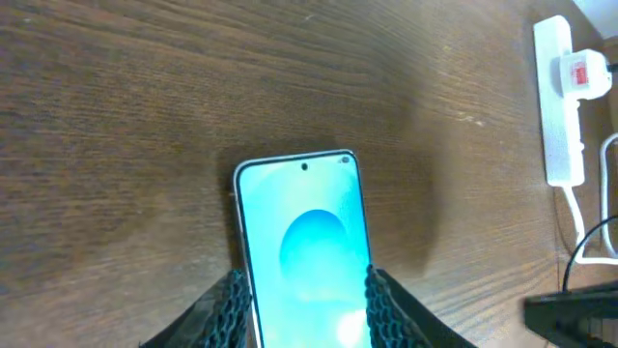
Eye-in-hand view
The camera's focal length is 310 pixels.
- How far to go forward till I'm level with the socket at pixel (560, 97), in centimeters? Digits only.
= 30.0
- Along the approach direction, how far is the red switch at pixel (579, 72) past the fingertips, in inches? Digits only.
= 11.3
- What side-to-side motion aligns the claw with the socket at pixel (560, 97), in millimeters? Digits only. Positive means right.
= 296
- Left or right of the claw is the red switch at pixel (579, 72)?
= right
